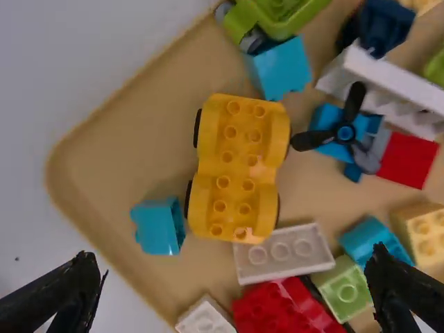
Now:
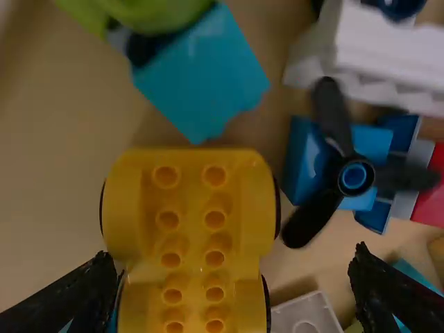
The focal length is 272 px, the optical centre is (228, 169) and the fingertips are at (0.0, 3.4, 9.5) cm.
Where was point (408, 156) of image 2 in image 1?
[376, 137]
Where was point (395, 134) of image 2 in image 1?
[370, 125]
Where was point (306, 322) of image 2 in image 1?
[304, 240]
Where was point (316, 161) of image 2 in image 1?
[326, 125]
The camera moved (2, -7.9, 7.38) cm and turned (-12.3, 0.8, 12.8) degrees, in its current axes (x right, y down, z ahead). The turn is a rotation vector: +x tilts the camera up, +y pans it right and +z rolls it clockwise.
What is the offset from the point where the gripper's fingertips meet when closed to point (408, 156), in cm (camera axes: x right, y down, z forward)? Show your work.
Match in image 1: (376, 137)
Lens distortion: small
With the camera's turn undone = (376, 137) rotated by (12.3, -0.8, -12.8) degrees = (362, 42)
Disparity in y = 42 - 156 = -114 px
Pixels from centre = 42 - 169 = -127 px
Depth = (focal length * move down - pixels from centre * move ahead) / disparity = (272 * (-7.9) - (-127) * 7.38) / (-114) = (-2148.8 - (-937.26)) / (-114) = -1211.54 / (-114) = 10.6 cm
Right of the camera = (x - centre x) * depth / focal length = (408 - 228) * 10.6 / 272 = 7.0 cm
Down from the camera = (y - centre y) * depth / focal length = (156 - 169) * 10.6 / 272 = -0.5 cm
From the fingertips = (right, down, depth) - fingertips = (7.0, -0.5, 10.6) - (0.0, 3.4, 9.5) = (7.0, -3.9, 1.1) cm
Between the fingers? no
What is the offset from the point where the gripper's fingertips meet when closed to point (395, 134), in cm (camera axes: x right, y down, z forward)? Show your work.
Match in image 1: (370, 125)
Lens distortion: small
With the camera's turn undone = (370, 125) rotated by (12.3, -0.8, -12.8) degrees = (355, 30)
Disparity in y = 30 - 134 = -104 px
Pixels from centre = 30 - 169 = -139 px
Depth = (focal length * move down - pixels from centre * move ahead) / disparity = (272 * (-7.9) - (-139) * 7.38) / (-104) = (-2148.8 - (-1025.82)) / (-104) = -1122.98 / (-104) = 10.8 cm
Right of the camera = (x - centre x) * depth / focal length = (395 - 228) * 10.8 / 272 = 6.6 cm
Down from the camera = (y - centre y) * depth / focal length = (134 - 169) * 10.8 / 272 = -1.4 cm
From the fingertips = (right, down, depth) - fingertips = (6.6, -1.4, 10.8) - (0.0, 3.4, 9.5) = (6.6, -4.8, 1.3) cm
Between the fingers? no
